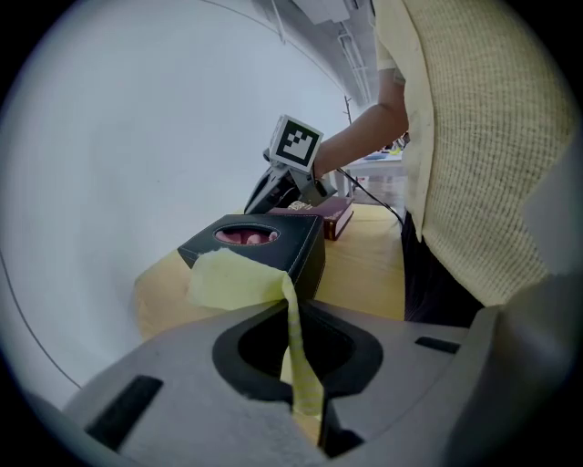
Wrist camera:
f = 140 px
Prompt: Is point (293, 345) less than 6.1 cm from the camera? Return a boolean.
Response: false

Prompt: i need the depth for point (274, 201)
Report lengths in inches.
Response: Around 9.0 in.

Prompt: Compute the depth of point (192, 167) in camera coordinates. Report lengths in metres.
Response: Maybe 0.417 m.

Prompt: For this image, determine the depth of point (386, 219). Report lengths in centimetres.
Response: 32.6 cm from the camera.

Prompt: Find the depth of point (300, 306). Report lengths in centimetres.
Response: 9.5 cm or so.

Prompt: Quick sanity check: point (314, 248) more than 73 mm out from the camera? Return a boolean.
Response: true

